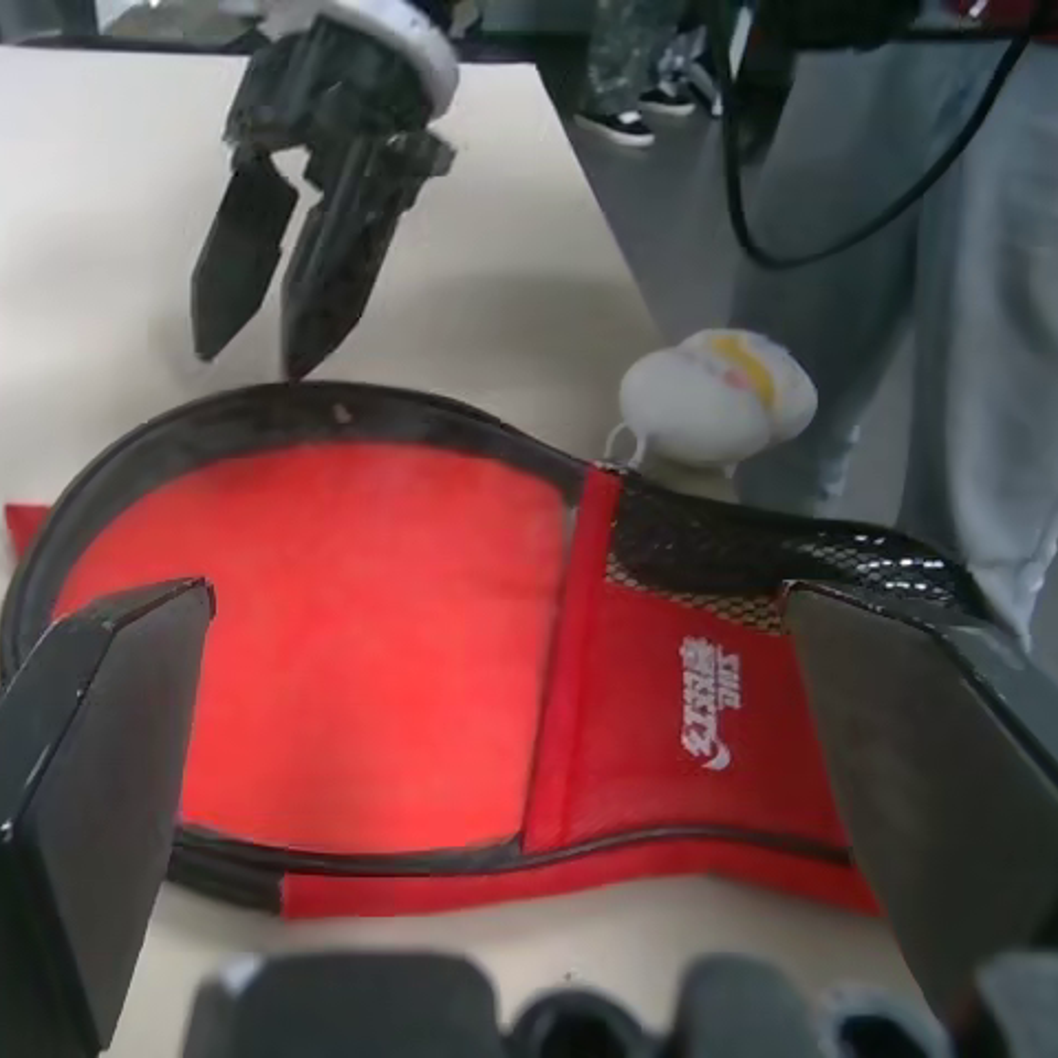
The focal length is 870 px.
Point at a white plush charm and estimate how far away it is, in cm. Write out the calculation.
Location: (706, 402)
Edges: (633, 434), (794, 364)
Apparent size = √((794 - 633)² + (434 - 364)²) = 176 px
True size ≈ 6.1 cm
Distance from the camera = focal length · true size / apparent size = 870 · 6.1 / 176 = 30.2 cm
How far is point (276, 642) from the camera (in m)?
0.232
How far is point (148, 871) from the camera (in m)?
0.077
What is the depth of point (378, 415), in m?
0.295
